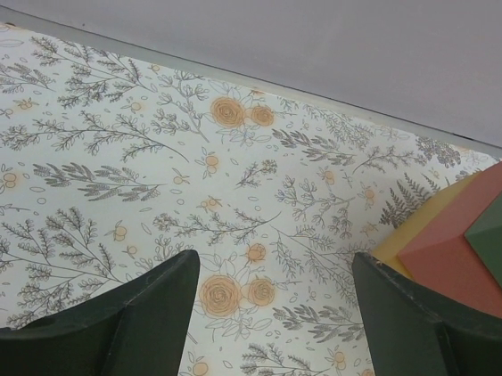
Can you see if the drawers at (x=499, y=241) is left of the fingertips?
nope
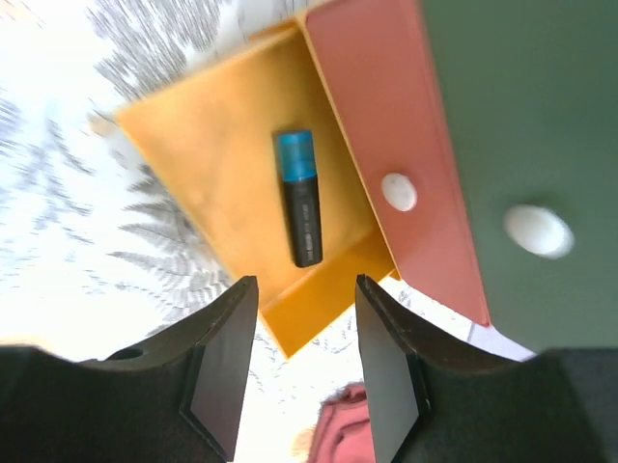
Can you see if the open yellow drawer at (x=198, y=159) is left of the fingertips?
yep
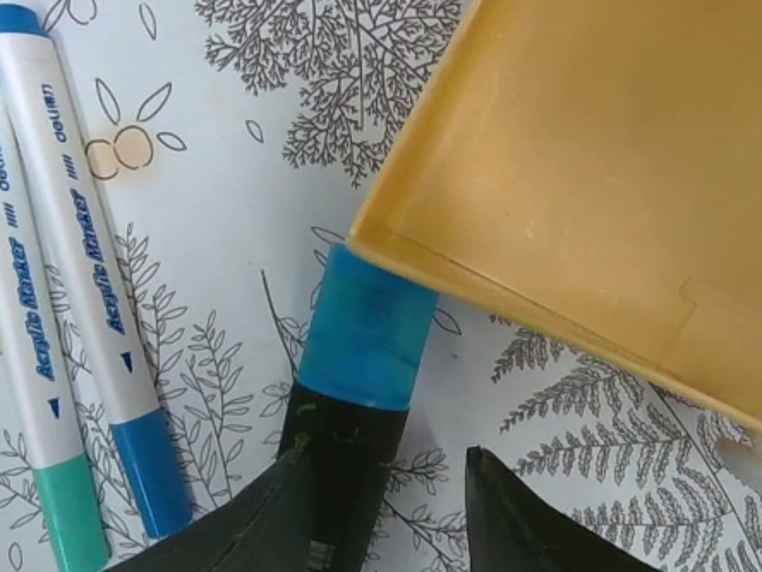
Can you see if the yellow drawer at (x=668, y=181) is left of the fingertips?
nope
